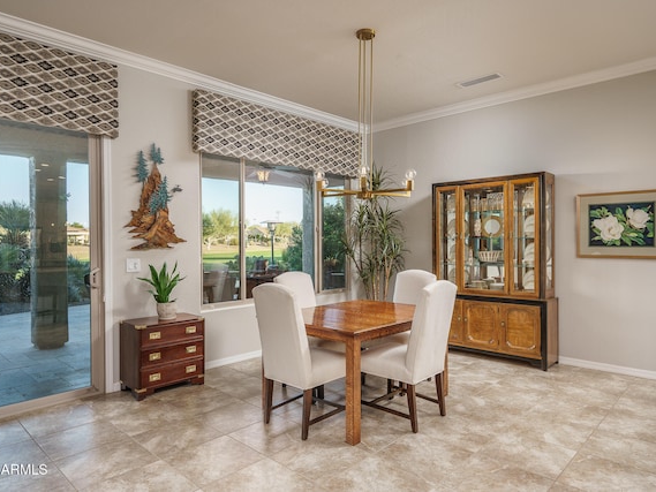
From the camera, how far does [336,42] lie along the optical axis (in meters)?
3.53

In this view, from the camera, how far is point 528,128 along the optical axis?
4674 millimetres

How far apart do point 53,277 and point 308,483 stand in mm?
2574

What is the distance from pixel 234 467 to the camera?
247cm

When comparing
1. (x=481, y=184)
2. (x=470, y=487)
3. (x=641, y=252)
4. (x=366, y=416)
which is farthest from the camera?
(x=481, y=184)

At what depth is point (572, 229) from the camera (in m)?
4.39

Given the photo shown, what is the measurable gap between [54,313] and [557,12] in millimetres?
4348

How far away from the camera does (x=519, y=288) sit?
4442 millimetres

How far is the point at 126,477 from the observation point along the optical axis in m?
2.36

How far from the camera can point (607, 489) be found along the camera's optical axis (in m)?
2.22

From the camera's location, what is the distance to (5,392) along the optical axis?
10.7 feet

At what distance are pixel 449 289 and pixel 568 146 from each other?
8.24 ft

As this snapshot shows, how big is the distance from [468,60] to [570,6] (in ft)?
3.30

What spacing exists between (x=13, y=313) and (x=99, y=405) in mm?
932

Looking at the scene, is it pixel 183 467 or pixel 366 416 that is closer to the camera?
pixel 183 467

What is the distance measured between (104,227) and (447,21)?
10.3 feet

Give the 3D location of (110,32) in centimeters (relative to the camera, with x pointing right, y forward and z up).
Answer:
(-165, 337, 162)

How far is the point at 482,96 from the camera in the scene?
4.87 meters

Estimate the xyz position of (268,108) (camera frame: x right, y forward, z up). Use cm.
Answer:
(-66, 487, 151)

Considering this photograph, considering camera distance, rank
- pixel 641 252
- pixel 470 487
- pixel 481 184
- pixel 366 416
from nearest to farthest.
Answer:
pixel 470 487, pixel 366 416, pixel 641 252, pixel 481 184

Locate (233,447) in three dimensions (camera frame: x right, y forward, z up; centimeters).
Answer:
(-58, 271, -123)

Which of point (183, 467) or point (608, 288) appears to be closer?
point (183, 467)

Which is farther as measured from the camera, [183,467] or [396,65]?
[396,65]
